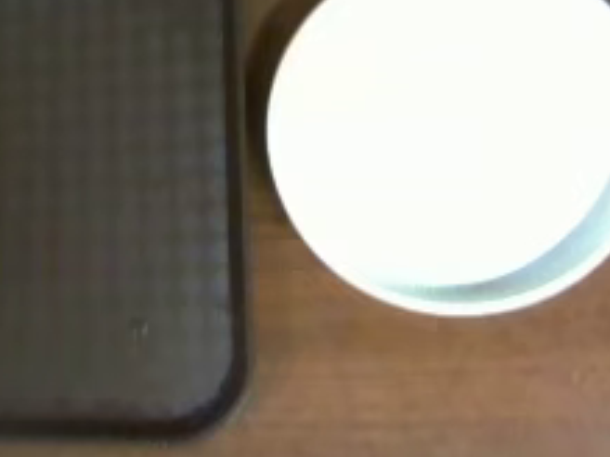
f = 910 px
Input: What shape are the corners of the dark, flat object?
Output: Rounded
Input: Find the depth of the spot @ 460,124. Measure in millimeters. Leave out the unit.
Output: 499
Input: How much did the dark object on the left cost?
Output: I can't tell its price from a photo.
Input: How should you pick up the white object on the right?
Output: Grip it gently by its rim and keep it level in case there is something in it.
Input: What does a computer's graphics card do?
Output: It processes and produces the images that are shown on the screen.
